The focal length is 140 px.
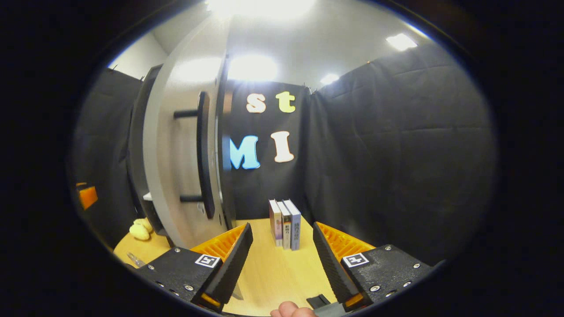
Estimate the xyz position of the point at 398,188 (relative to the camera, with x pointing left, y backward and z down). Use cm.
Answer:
(-57.5, -51.4, 14.8)

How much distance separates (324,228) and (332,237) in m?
0.019

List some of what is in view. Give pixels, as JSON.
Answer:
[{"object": "wooden table", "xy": [273, 273]}]

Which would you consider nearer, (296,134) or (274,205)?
(274,205)

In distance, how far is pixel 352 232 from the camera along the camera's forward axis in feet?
2.553

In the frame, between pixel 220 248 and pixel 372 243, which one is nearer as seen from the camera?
pixel 220 248

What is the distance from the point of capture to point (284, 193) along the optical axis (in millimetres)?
1153

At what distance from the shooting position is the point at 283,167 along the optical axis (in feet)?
3.826

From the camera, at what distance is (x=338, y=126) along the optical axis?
0.946 metres

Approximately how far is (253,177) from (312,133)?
25.69 inches

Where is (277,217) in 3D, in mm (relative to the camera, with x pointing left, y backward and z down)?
(20, -521, 251)

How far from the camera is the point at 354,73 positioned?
0.697 meters

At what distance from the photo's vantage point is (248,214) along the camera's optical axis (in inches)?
40.67

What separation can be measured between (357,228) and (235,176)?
38.64 inches

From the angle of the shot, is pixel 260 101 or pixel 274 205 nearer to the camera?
pixel 274 205

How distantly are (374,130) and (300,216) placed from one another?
0.635 meters

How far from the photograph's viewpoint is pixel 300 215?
1.625 ft

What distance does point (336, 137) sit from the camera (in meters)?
0.972
